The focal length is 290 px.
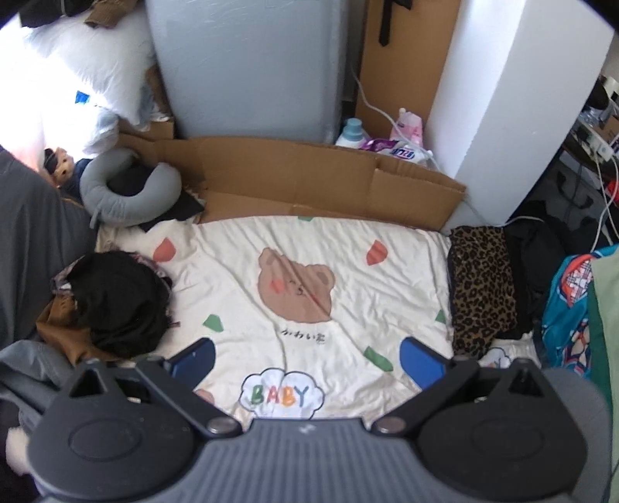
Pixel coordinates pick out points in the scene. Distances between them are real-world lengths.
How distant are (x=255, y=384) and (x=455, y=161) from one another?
0.70 meters

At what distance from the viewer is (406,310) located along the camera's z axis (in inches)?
25.79

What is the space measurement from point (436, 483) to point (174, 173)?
860 mm

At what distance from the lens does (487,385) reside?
77 mm

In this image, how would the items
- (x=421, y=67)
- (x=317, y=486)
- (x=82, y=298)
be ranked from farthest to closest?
(x=421, y=67) > (x=82, y=298) > (x=317, y=486)

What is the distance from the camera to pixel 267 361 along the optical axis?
0.60 meters

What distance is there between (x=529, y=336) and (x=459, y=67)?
752 millimetres

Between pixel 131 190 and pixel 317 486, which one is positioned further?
pixel 131 190

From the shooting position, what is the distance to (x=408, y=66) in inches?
24.75

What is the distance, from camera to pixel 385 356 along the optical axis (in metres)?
0.60

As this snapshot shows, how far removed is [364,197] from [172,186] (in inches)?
21.13

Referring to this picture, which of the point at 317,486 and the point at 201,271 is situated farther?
the point at 201,271

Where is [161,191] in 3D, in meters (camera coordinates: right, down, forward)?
(-0.405, -0.223, 0.681)

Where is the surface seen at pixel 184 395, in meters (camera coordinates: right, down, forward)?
(-0.035, 0.035, 0.069)

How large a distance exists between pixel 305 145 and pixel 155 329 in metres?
0.56

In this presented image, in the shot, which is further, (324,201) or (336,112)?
(324,201)

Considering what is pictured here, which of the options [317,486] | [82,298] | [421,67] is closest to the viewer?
[317,486]

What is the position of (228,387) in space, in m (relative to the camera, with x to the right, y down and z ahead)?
(-0.174, 0.251, 0.565)

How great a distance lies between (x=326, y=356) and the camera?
0.60 meters

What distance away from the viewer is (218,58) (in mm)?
490

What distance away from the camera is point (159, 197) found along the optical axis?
67.8 centimetres

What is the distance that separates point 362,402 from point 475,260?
44.6 centimetres

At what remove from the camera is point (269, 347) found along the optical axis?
0.61m
